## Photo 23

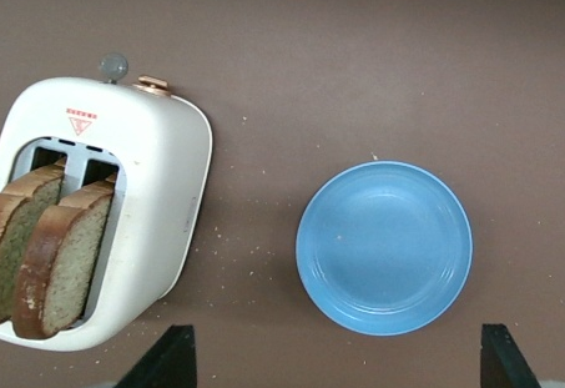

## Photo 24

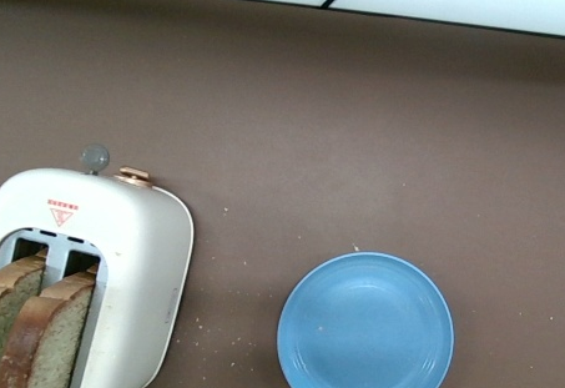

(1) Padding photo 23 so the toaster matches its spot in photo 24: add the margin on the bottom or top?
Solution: Top
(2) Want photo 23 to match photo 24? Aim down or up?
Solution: Up
